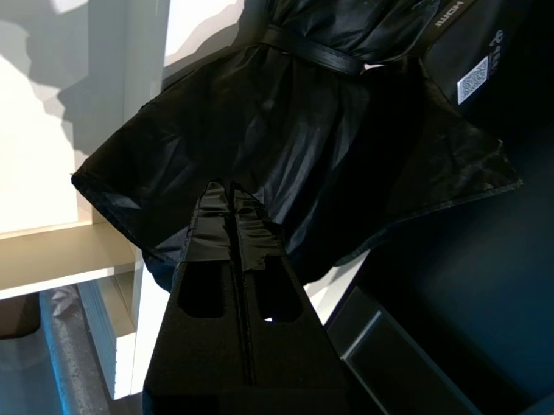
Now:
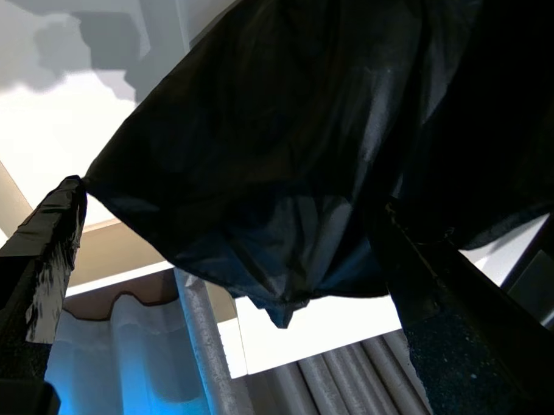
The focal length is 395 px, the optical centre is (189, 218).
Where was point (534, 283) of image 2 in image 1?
[348, 314]
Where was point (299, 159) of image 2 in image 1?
[260, 180]
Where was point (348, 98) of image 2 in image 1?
[294, 143]
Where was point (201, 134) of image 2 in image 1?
[184, 152]
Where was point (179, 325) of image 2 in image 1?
[37, 360]
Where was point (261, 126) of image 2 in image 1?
[232, 153]
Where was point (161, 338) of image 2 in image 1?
[14, 375]
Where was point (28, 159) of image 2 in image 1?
out of view
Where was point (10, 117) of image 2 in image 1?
out of view
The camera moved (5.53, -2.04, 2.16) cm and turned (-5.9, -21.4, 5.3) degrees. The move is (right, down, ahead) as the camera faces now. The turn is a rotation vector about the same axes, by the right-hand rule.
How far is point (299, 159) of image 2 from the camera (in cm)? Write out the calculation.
Same point in image 1: (260, 180)
Lens distortion: small
Corrected for the turn = (260, 180) rotated by (5.9, 21.4, -5.3) degrees = (428, 113)
Parallax in x = 428 − 299 = 129 px
Pixels from centre = 428 − 189 = 239 px
Depth = (focal length × move right − pixels from centre × move ahead) ÷ parallax = (395 × 5.53 − 239 × 2.16) ÷ 129 = (2184.35 − 516.24) ÷ 129 = 1668.11 ÷ 129 = 12.9 cm
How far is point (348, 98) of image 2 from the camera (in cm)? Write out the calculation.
Same point in image 1: (294, 143)
Lens distortion: small
Corrected for the turn = (294, 143) rotated by (5.9, 21.4, -5.3) degrees = (473, 60)
Parallax in x = 473 − 348 = 125 px
Pixels from centre = 473 − 189 = 284 px
Depth = (focal length × move right − pixels from centre × move ahead) ÷ parallax = (395 × 5.53 − 284 × 2.16) ÷ 125 = (2184.35 − 613.44) ÷ 125 = 1570.91 ÷ 125 = 12.6 cm
